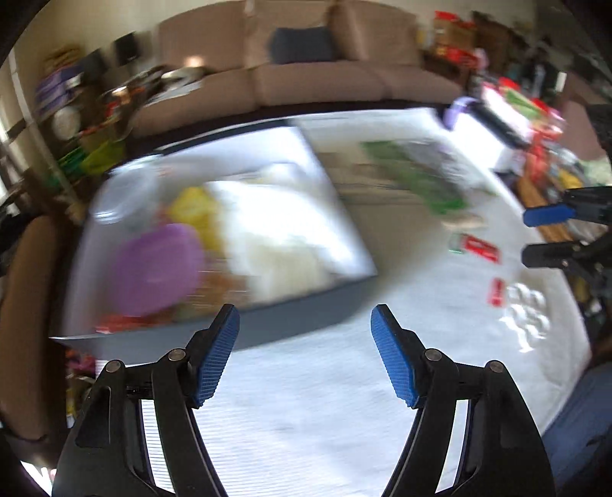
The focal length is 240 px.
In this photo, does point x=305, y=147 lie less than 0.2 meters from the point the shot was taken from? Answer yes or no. no
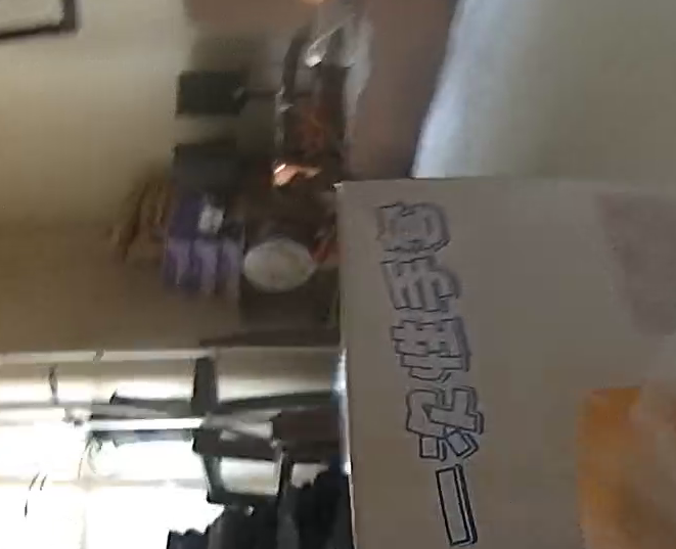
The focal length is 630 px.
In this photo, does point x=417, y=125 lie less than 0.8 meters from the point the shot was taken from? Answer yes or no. no
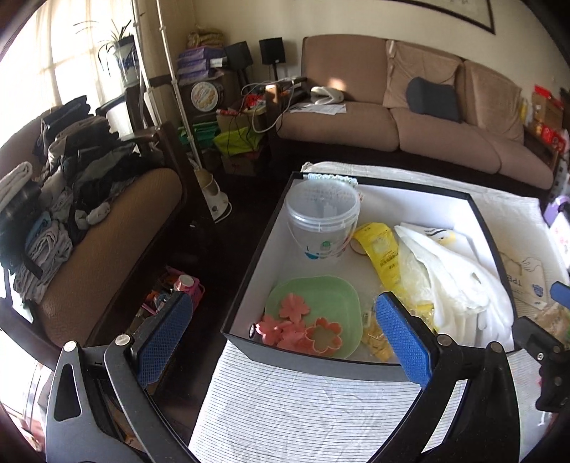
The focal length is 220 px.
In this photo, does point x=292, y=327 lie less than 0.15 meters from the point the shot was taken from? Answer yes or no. no
